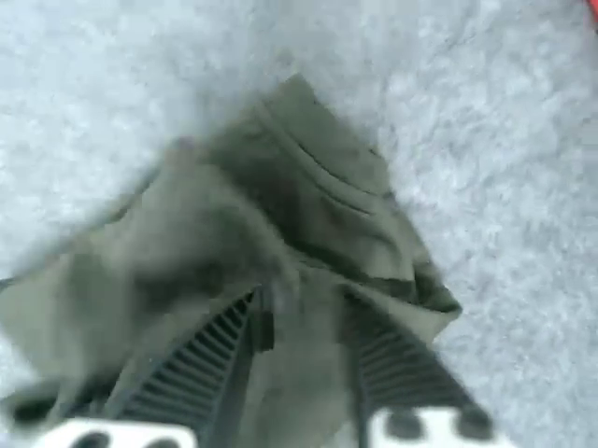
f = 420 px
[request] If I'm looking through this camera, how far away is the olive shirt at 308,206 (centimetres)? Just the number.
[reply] 17.1
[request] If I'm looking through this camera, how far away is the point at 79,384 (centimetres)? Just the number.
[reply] 17.2
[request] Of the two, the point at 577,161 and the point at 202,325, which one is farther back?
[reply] point at 577,161
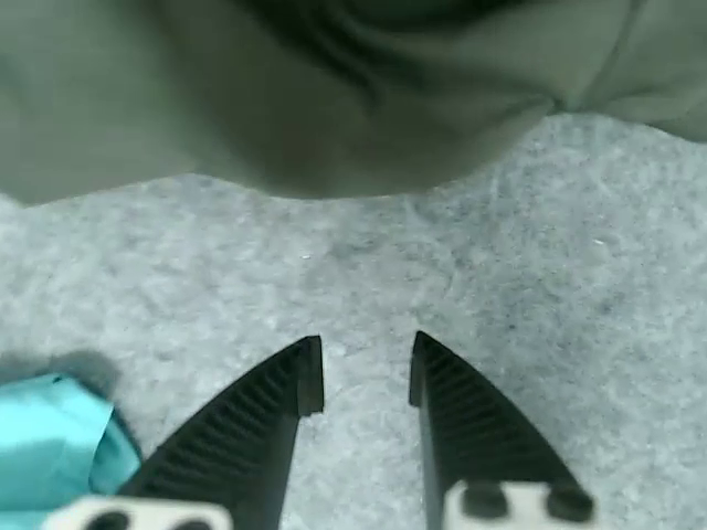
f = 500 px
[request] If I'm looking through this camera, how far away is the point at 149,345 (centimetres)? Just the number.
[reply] 20.6
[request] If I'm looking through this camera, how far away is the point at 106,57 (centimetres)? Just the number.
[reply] 15.7
